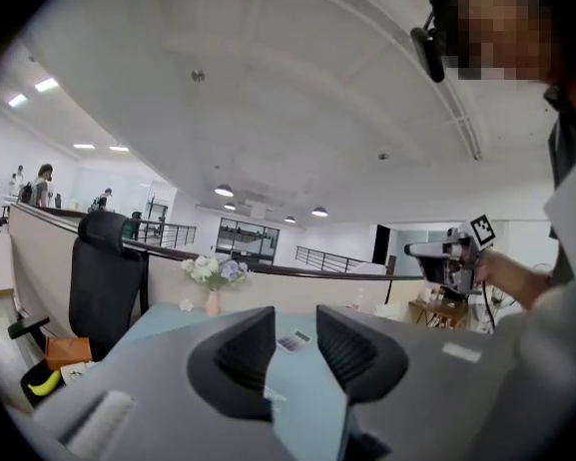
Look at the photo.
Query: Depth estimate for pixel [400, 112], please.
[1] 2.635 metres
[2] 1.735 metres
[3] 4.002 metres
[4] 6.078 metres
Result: [2]
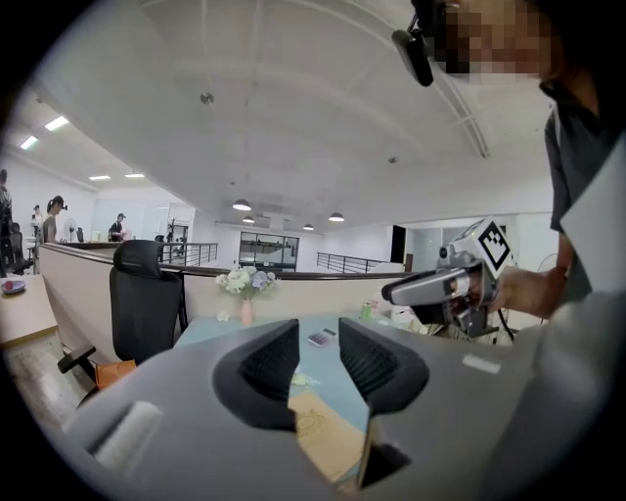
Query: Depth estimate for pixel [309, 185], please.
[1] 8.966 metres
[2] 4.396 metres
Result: [2]
